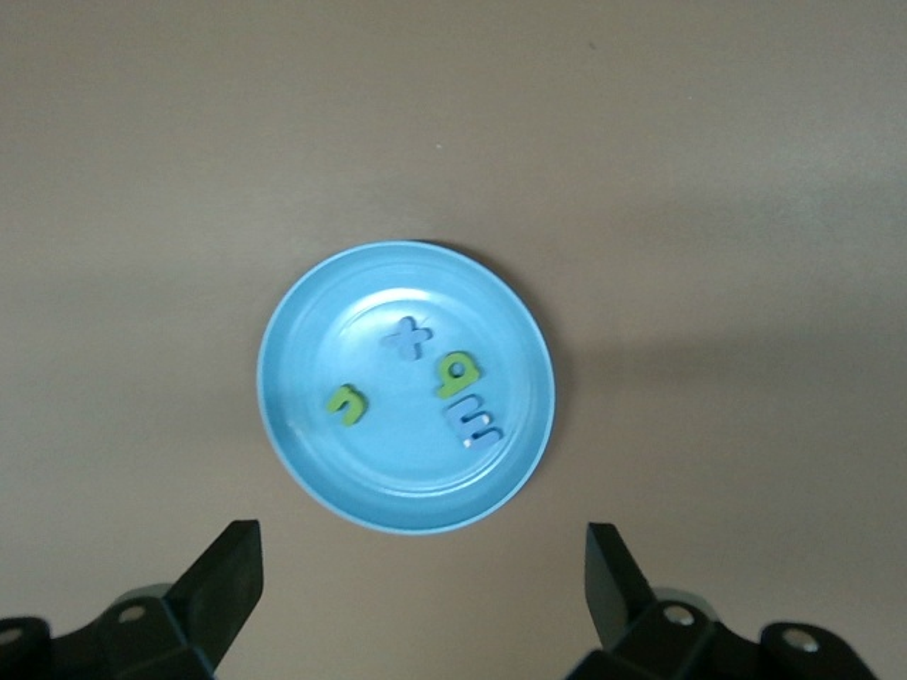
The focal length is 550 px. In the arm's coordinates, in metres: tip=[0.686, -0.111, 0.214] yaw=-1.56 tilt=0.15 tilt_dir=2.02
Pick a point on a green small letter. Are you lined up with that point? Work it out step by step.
Green small letter: pixel (457, 373)
Spot straight below the gripper: (485, 390)
Gap right in the picture ≈ -0.019 m
Gap up in the picture ≈ 0.011 m
Picture right, in the arm's axes = (cos(yaw), sin(yaw)) = (cos(-1.56), sin(-1.56)) = (0.011, -1.000)
Picture up, in the arm's axes = (-sin(yaw), cos(yaw)) = (1.000, 0.011)
Move = gap right × picture right + gap up × picture up = -0.019 × (0.011, -1.000) + 0.011 × (1.000, 0.011) = (0.011, 0.019) m
New position = tip + move = (0.686, -0.111) + (0.011, 0.019) = (0.697, -0.092) m
Length of the move = √(0.011² + 0.019²) = 0.022 m
Lined up (within 0.02 m)? 0.022 ≥ 0.02, so no
